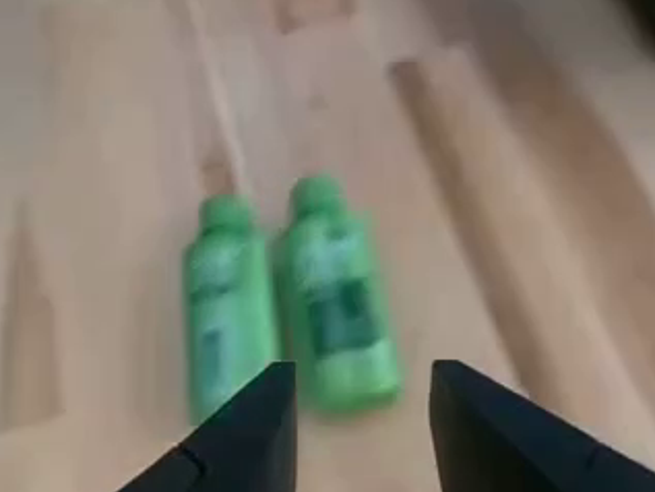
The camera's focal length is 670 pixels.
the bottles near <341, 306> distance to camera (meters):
0.260
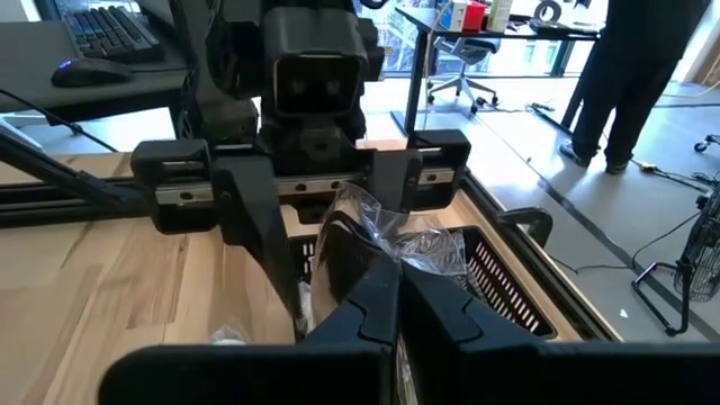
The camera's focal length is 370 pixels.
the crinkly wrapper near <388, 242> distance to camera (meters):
0.125
